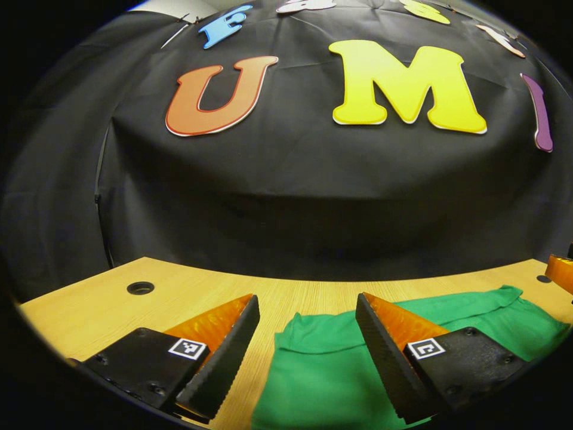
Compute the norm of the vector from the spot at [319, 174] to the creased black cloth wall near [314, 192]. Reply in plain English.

Roughly 3.3 cm.

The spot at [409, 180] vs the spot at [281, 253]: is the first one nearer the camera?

yes

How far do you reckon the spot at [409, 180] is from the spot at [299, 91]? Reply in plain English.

Somewhere around 27.1 cm.

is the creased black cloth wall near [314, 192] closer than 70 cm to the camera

yes

